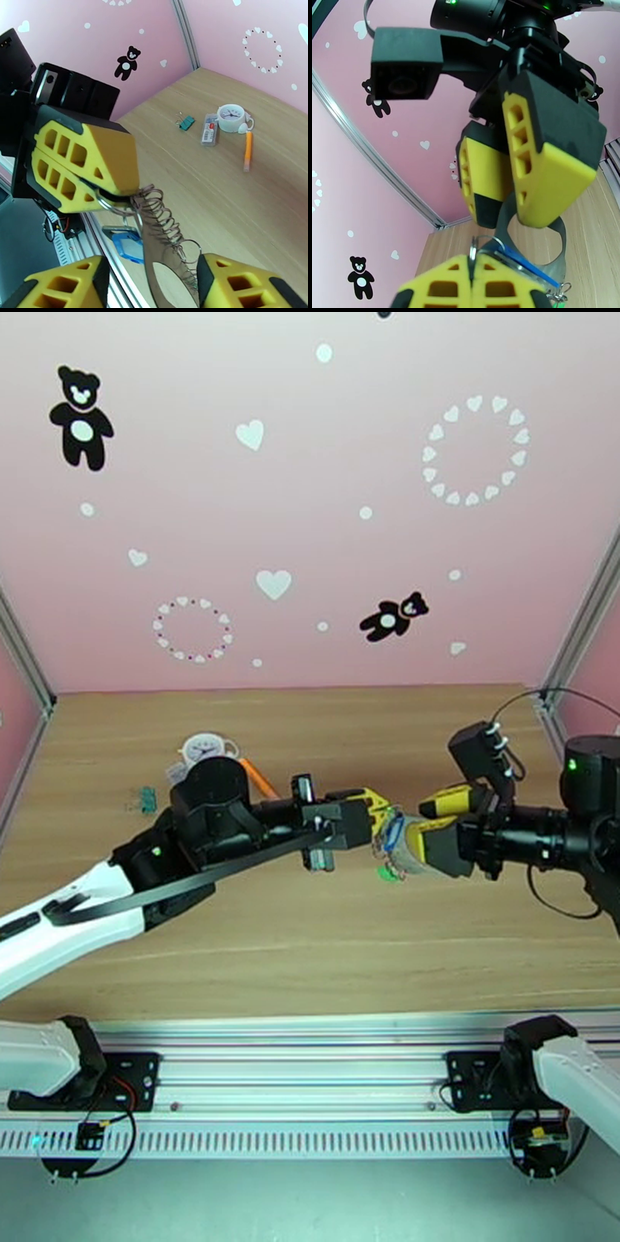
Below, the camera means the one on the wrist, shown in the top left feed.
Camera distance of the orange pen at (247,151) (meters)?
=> 0.524 meters
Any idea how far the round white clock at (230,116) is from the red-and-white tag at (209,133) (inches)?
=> 3.5 inches
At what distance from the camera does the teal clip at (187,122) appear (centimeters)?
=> 67.6 centimeters
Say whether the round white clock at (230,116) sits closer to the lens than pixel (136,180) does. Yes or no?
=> no
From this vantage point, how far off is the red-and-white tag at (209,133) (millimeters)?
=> 605 millimeters
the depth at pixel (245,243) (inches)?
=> 15.2 inches
